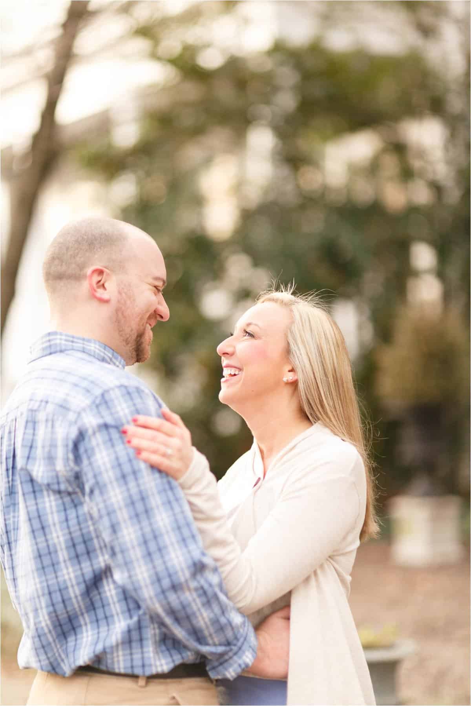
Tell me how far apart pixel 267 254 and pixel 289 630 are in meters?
11.4

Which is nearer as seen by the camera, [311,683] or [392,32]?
[311,683]

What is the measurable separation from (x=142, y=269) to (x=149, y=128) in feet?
39.9

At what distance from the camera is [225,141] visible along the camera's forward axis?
14.2 m

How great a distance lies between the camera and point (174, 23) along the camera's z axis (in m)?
7.03

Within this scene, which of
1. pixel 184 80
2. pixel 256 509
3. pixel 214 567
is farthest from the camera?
pixel 184 80

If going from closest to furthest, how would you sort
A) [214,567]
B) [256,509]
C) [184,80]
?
[214,567] < [256,509] < [184,80]

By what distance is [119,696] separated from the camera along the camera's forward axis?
2.03m

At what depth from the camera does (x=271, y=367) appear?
2.69 m

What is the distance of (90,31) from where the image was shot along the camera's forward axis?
5707mm

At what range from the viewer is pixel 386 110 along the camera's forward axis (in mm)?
14234

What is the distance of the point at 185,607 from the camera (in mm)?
1886

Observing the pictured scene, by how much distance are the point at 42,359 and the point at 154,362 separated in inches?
469

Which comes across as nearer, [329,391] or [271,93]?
[329,391]

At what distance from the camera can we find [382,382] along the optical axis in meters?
13.0

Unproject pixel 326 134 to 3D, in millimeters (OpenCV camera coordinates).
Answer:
(1542, -3701, 14219)

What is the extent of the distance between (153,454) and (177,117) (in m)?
12.5

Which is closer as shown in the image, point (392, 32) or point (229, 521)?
point (229, 521)

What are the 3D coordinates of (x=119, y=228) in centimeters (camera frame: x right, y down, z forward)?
(-30, -33, 221)

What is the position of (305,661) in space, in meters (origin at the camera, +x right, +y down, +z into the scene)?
(0.19, 0.82, 2.24)

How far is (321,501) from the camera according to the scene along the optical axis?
231cm

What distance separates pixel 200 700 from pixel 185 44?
751 centimetres

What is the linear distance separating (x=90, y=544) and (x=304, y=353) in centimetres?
100
